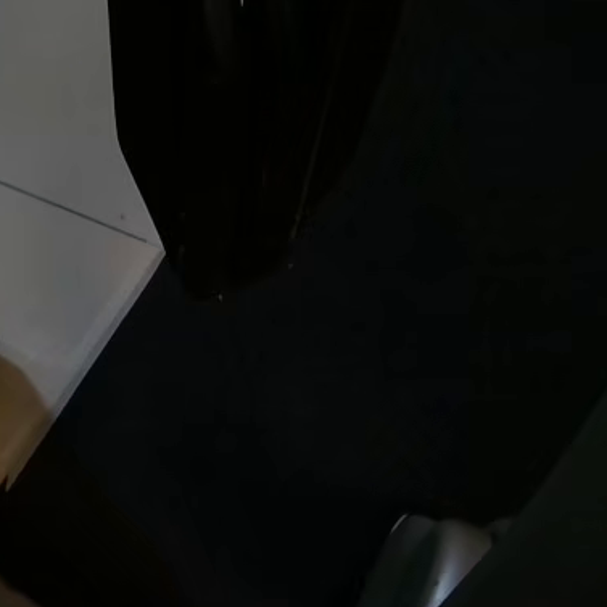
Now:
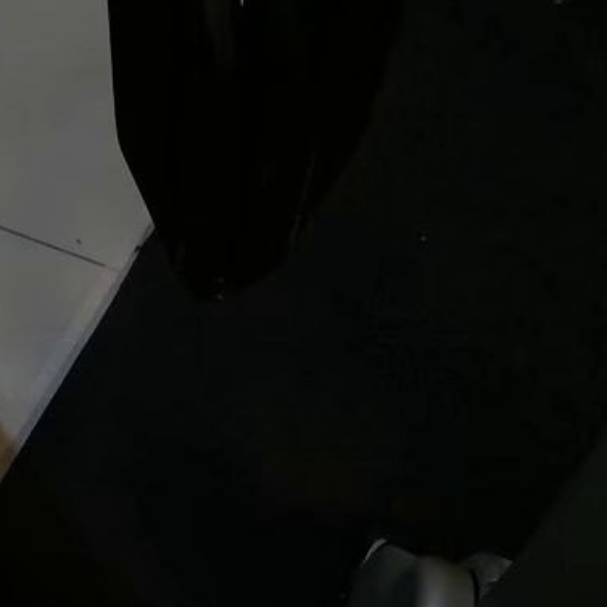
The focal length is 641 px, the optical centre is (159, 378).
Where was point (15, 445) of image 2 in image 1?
[52, 413]
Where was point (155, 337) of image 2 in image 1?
[193, 314]
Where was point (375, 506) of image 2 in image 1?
[404, 490]
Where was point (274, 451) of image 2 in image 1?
[306, 431]
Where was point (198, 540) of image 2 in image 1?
[227, 513]
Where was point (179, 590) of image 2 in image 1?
[205, 560]
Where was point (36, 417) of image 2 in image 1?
[73, 387]
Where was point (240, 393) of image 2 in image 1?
[275, 373]
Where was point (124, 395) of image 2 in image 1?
[161, 369]
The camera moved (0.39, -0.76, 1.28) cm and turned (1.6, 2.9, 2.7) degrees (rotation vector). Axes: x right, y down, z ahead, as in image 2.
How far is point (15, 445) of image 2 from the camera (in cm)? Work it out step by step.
Match in image 1: (52, 413)
Lens distortion: small
With the camera's turn undone = (52, 413) rotated by (-1.6, -2.9, -2.7) degrees = (20, 437)
Shift in y = 437 − 445 = -8 px, too small to triangulate
Depth ≈ 66.2 cm
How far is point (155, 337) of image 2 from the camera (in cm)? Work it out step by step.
Match in image 1: (193, 314)
Lens distortion: small
With the camera's turn undone = (193, 314) rotated by (-1.6, -2.9, -2.7) degrees = (158, 331)
Shift in y = 331 − 337 = -6 px, too small to triangulate
Depth ≈ 70.0 cm
